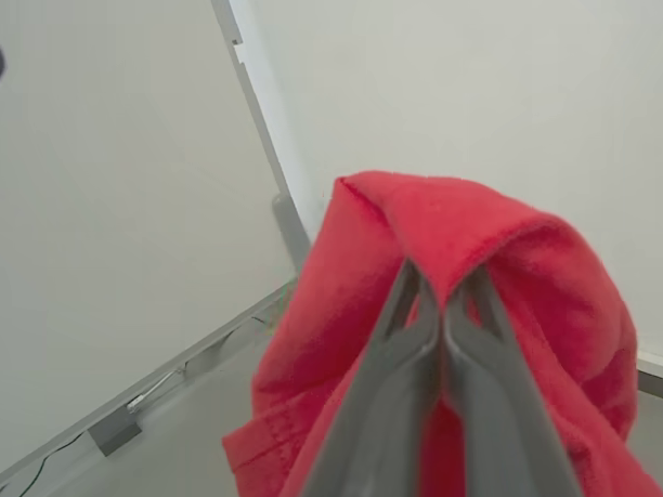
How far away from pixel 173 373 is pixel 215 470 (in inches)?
8.76

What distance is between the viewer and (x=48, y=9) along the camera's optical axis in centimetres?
72.0

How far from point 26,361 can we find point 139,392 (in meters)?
0.163

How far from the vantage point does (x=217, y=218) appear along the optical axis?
0.901m

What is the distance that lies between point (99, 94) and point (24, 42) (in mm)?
94

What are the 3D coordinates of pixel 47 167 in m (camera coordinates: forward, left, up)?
(0.756, 0.349, 0.103)

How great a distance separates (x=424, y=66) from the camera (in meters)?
0.658

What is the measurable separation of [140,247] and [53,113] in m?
0.207

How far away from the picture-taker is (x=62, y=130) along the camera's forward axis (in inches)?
29.84

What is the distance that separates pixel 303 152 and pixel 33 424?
22.14 inches

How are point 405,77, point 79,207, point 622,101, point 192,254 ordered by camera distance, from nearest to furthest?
point 622,101, point 405,77, point 79,207, point 192,254

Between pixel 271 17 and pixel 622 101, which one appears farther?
pixel 271 17

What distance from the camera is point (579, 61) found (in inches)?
19.45

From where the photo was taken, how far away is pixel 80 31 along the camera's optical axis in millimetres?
742

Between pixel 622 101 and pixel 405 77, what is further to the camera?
pixel 405 77

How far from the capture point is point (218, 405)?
918 millimetres

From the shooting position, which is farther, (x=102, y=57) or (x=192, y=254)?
(x=192, y=254)

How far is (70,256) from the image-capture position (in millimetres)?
799

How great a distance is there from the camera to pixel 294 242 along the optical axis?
97.4 centimetres

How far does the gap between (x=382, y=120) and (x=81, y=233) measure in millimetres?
435

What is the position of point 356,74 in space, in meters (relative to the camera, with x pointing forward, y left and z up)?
(0.758, -0.037, 0.249)

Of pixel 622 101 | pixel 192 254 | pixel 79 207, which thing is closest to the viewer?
pixel 622 101

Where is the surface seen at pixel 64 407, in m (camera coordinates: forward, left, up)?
(0.845, 0.369, -0.226)
